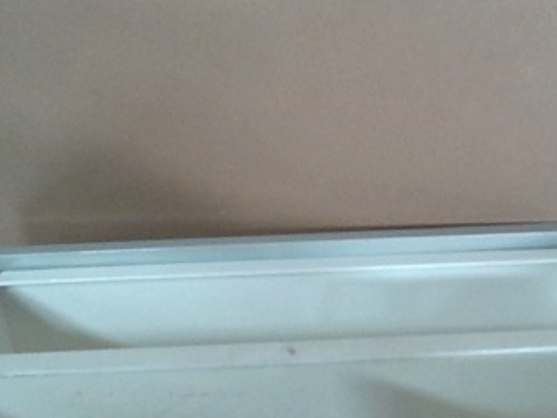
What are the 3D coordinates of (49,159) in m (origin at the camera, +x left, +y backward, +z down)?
(0.098, -0.307, -0.021)

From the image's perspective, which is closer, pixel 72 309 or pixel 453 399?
pixel 453 399

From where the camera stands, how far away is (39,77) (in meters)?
0.294

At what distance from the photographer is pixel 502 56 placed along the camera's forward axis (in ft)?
0.879

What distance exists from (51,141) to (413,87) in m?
0.156

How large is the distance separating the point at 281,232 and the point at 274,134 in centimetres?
4.5

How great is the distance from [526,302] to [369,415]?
0.305 ft

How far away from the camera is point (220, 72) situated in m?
0.284

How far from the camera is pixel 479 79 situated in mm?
272

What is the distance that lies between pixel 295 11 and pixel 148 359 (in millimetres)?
144

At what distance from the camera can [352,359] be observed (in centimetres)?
21.8

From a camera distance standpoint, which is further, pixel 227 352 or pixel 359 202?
pixel 359 202

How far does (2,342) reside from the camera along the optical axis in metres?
0.291

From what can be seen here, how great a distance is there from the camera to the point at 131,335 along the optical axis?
300 millimetres

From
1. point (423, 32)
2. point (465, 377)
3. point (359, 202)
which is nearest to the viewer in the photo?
point (465, 377)

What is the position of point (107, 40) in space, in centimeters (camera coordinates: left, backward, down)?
(6.9, -28.6, -6.8)

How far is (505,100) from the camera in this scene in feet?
0.898

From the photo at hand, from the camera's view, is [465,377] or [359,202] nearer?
[465,377]

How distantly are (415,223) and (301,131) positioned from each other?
0.065m

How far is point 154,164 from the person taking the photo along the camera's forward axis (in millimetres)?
302

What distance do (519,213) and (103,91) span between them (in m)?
0.186

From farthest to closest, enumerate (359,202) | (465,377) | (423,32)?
(359,202) → (423,32) → (465,377)

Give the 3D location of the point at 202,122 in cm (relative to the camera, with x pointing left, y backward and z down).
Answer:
(3.1, -29.3, -3.6)
